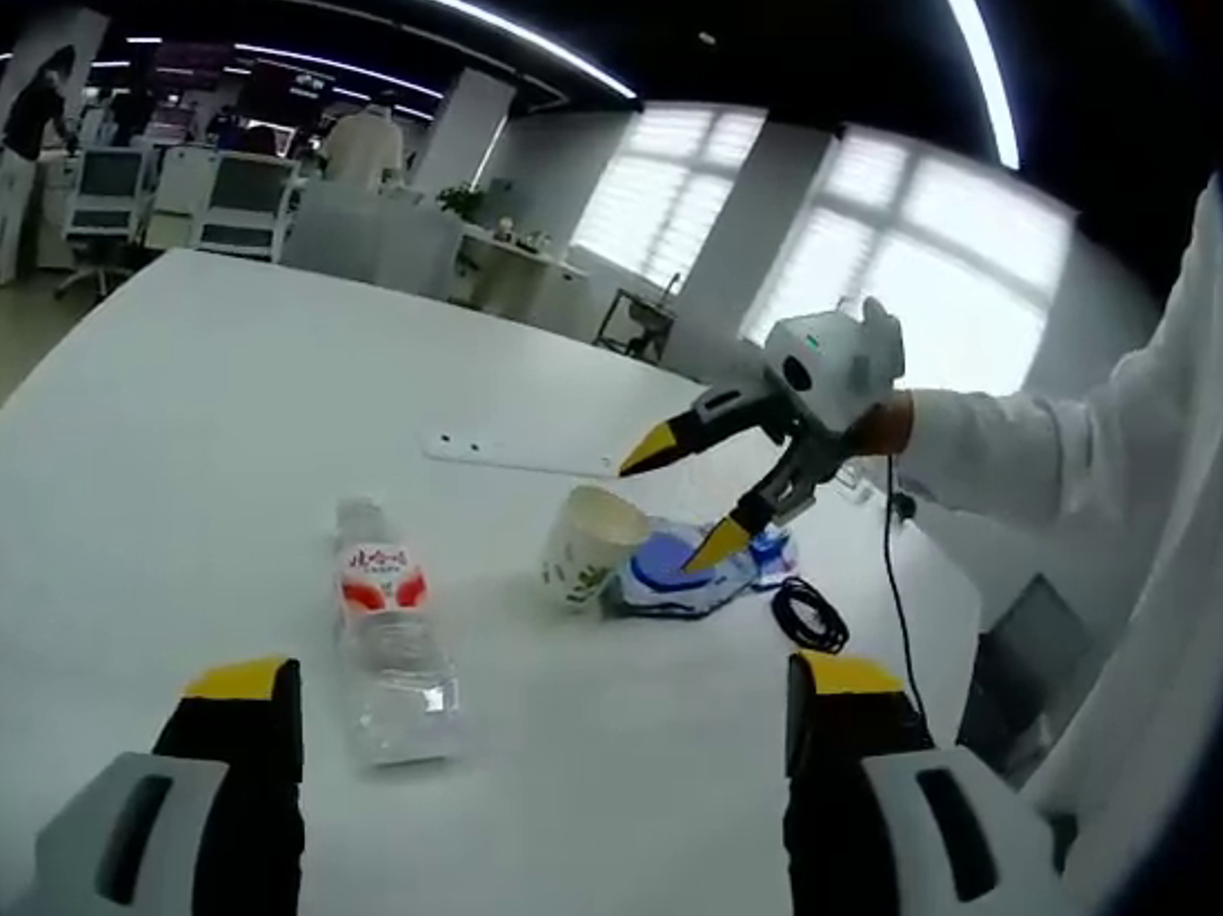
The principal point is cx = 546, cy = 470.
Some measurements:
> Suppose the camera sits at the origin with axes x right, y down, z forward. Where, in inches, is the paper cup?
(1.5, 2.0, 12.6)
> camera frame is x right, y down, z forward. where is the bottle, in inches?
(-2.7, 4.1, 7.8)
